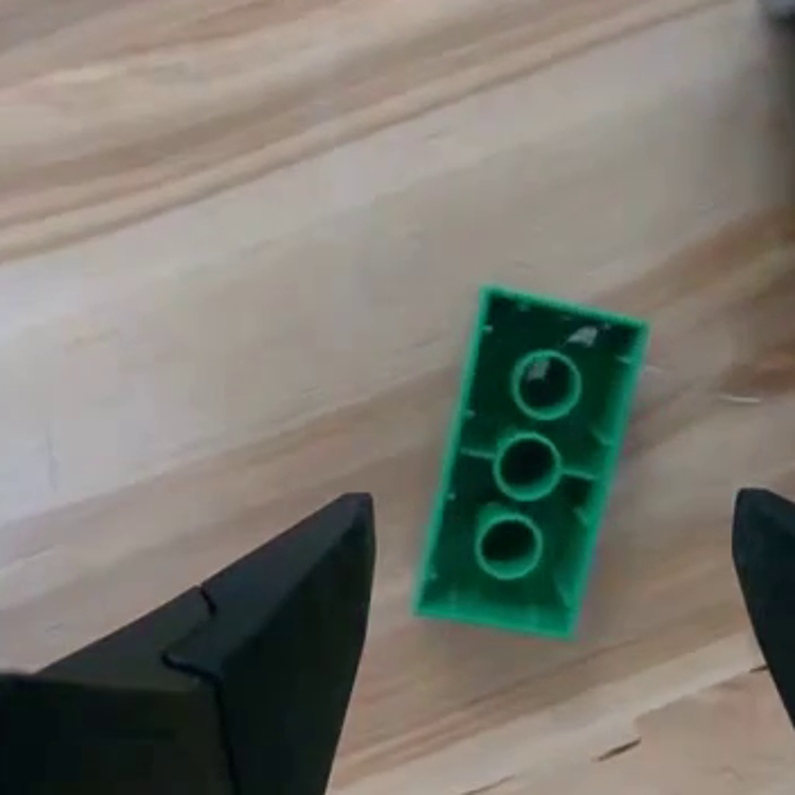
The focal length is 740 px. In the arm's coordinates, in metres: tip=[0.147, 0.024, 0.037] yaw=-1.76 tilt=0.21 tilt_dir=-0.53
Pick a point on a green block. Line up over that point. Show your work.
Green block: at (529, 464)
Where the gripper would land: (530, 455)
Gap right in the image ≈ 0.000 m
Gap up in the image ≈ -0.002 m
Image right, in the arm's axes = (cos(yaw), sin(yaw)) = (cos(-1.76), sin(-1.76)) = (-0.188, -0.982)
Image up, in the arm's axes = (-sin(yaw), cos(yaw)) = (0.982, -0.188)
Move = gap right × image right + gap up × image up = 0.000 × (-0.188, -0.982) + (-0.002) × (0.982, -0.188) = (-0.002, 0.000) m
New position = tip + move = (0.147, 0.024) + (-0.002, 0.000) = (0.145, 0.024) m
Distance to move = √((-0.002)² + 0.000²) = 0.002 m
Lined up before the move (within 0.02 m)? 0.002 < 0.02, so yes
